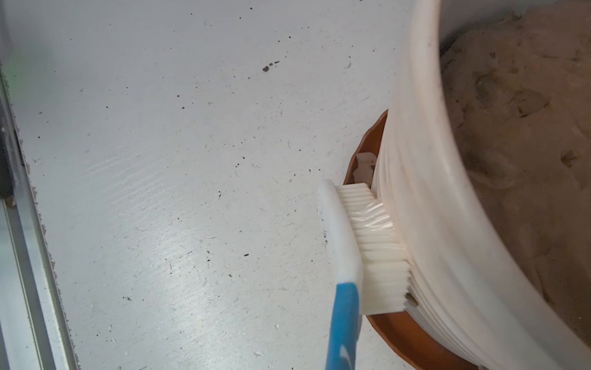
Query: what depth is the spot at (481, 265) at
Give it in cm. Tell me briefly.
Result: It's 7.1 centimeters away.
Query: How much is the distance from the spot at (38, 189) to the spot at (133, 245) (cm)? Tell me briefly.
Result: About 9.0 centimeters apart.
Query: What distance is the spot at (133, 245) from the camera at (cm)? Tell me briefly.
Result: 24.8 centimeters, roughly.
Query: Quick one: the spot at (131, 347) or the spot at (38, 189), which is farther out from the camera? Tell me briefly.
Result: The farther one is the spot at (38, 189).
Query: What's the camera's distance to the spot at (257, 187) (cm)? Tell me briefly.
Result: 25.6 centimeters or so.
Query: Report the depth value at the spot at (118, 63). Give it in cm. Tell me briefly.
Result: Approximately 29.5 centimeters.
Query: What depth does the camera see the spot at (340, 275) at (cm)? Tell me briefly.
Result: Around 10.2 centimeters.
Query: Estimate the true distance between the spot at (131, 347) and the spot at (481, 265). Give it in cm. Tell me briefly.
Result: Approximately 24.2 centimeters.
